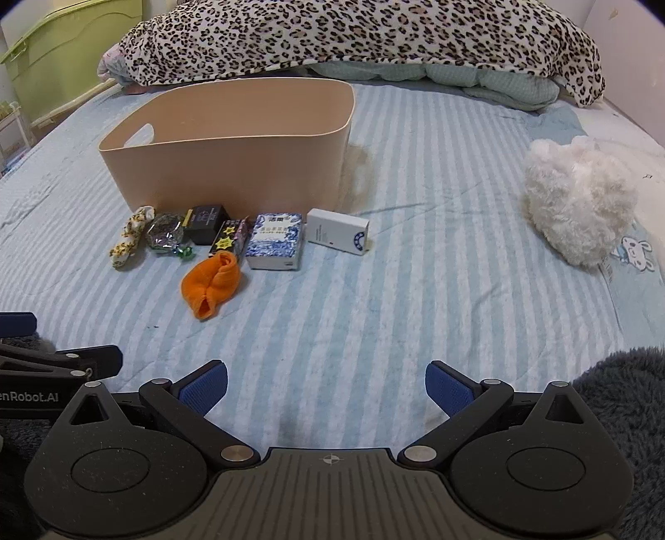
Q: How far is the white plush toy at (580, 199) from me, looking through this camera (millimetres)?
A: 249 millimeters.
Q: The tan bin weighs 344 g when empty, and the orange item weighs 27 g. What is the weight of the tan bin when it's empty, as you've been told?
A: 344 g.
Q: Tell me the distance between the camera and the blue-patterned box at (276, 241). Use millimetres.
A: 279 millimeters.
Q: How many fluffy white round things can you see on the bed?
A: There is one fluffy white round thing on the bed.
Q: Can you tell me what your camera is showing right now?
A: I see a bed with a blue and white striped sheet, holding a tan bin, a group of small boxes and other little items, an orange cloth item and a fluffy white thing, with black gripper jaws in the foreground.
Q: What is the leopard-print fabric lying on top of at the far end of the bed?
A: A grey-green bedding item.
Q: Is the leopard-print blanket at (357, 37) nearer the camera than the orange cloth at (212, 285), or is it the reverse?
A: The orange cloth.
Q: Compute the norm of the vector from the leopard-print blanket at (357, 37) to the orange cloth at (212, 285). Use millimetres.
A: 672 millimeters.
